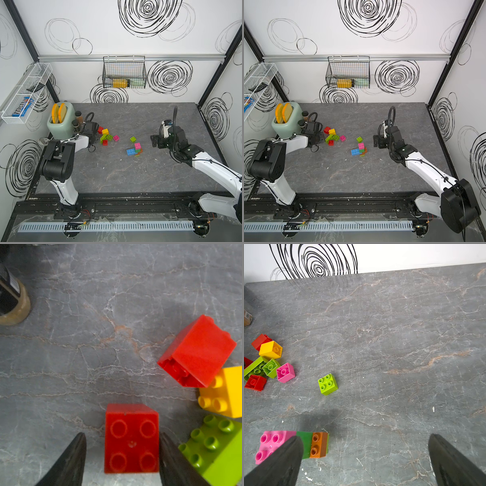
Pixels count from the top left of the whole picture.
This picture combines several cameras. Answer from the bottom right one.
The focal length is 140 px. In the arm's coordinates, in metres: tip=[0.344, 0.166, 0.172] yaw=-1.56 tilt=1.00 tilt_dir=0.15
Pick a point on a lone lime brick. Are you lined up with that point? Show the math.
Lone lime brick: at (328, 383)
Where the gripper would land if it went straight down: (385, 445)
Gap right in the image ≈ -0.109 m
Gap up in the image ≈ 0.102 m
Image right, in the arm's axes = (cos(yaw), sin(yaw)) = (cos(-1.56), sin(-1.56)) = (0.011, -1.000)
Image up, in the arm's axes = (-sin(yaw), cos(yaw)) = (1.000, 0.011)
Move = gap right × image right + gap up × image up = -0.109 × (0.011, -1.000) + 0.102 × (1.000, 0.011) = (0.101, 0.110) m
Goal = tip + move = (0.344, 0.166) + (0.101, 0.110) = (0.445, 0.276) m
Distance to move = √(0.101² + 0.110²) = 0.149 m
Lined up (within 0.02 m)? 0.149 ≥ 0.02, so no
